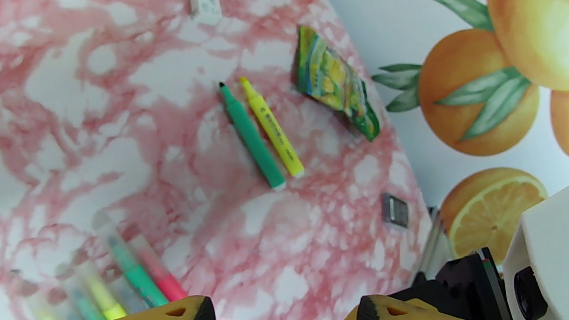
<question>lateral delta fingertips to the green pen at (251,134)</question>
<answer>Estimate: 0.6 in to the left.</answer>
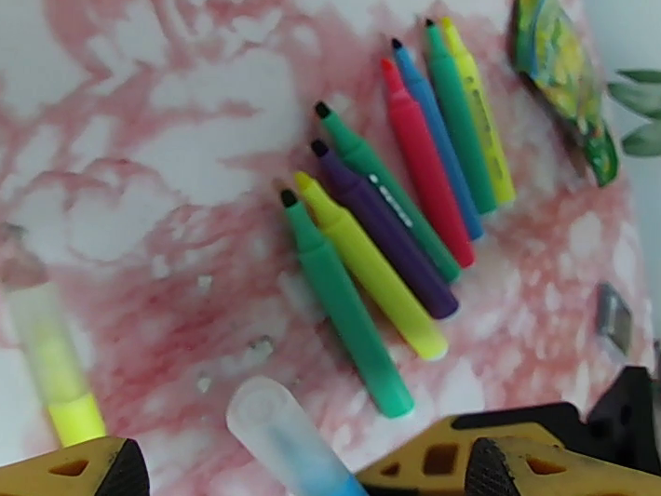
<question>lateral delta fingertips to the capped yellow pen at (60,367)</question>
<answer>Estimate: 2.5 in to the left.</answer>
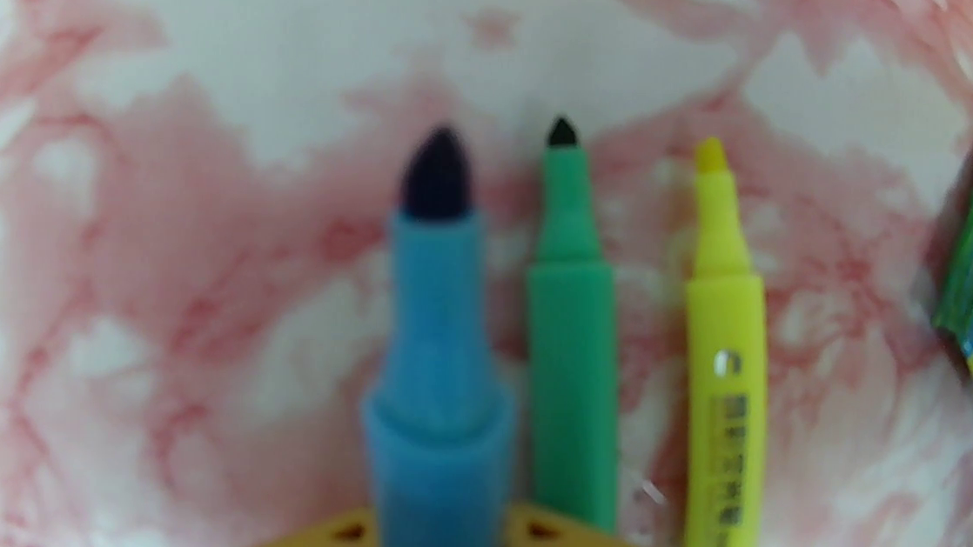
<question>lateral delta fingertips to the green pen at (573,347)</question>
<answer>Estimate: 0.7 in to the right.</answer>
